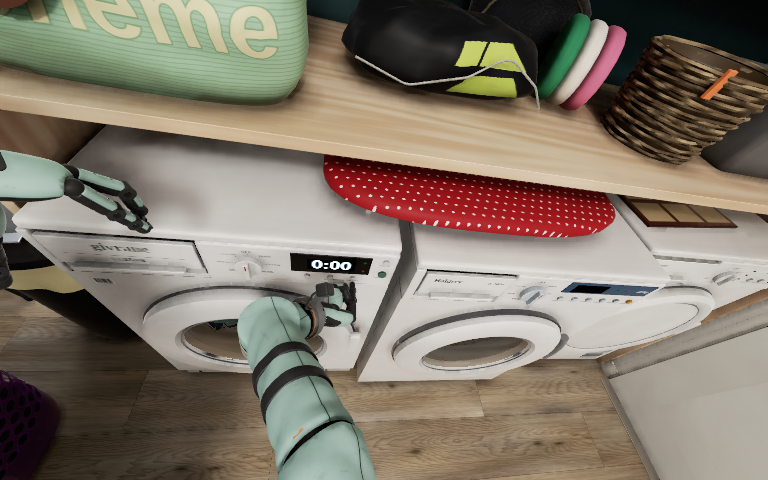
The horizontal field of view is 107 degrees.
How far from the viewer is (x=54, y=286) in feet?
2.436

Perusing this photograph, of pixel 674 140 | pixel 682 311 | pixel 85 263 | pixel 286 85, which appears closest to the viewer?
pixel 286 85

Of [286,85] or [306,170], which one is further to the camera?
[306,170]

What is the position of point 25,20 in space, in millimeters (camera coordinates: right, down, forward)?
(-353, -216, 284)

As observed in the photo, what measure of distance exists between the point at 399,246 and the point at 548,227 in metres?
0.308

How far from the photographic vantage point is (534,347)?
2.716 ft

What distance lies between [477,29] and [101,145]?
2.324 feet

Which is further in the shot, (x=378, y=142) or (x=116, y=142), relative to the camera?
(x=116, y=142)

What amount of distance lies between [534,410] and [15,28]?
5.508 feet

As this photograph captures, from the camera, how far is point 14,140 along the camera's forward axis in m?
0.428

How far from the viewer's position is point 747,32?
807 millimetres

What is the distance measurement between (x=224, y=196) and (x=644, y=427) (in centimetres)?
178.5

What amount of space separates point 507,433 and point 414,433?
389mm

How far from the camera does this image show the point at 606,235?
69.2 cm

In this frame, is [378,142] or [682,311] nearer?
[378,142]

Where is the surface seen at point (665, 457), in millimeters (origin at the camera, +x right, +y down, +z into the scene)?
(1114, 861, 1140)

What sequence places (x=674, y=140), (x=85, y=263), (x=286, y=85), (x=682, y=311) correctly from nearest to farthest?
(x=286, y=85)
(x=85, y=263)
(x=674, y=140)
(x=682, y=311)

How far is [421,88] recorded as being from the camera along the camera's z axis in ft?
1.697

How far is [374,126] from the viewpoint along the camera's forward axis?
1.442ft

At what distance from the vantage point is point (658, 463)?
1162 mm

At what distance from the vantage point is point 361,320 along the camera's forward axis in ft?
2.510

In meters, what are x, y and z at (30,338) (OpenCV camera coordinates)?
(-1.263, 0.352, 1.030)

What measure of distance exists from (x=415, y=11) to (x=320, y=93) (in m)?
0.199
